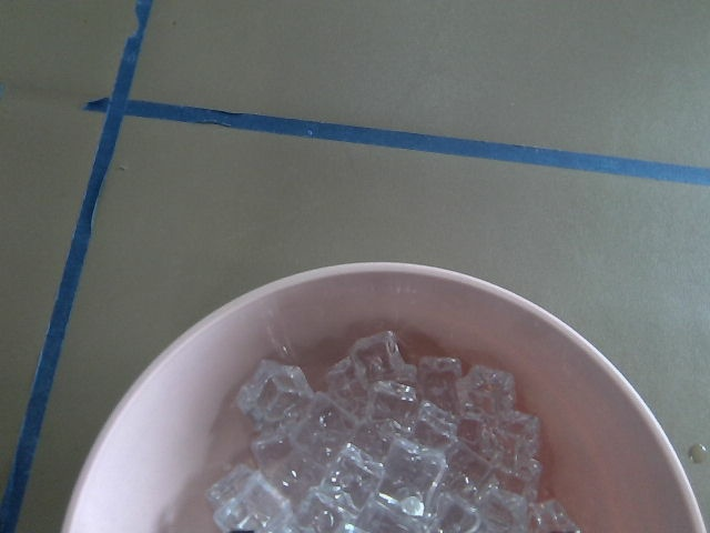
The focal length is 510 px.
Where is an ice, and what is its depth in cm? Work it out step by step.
Location: (439, 372)
Edges: (437, 405), (440, 358)
Size in pixels = sqrt((440 - 437)**2 + (405 - 358)**2) = 47 px
Physical size ~ 2.1 cm
Depth = focal length * physical size / size in pixels = 510 * 2.1 / 47 = 22.8 cm
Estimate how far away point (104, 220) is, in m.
0.29
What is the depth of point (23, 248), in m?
0.28
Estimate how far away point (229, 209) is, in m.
0.29
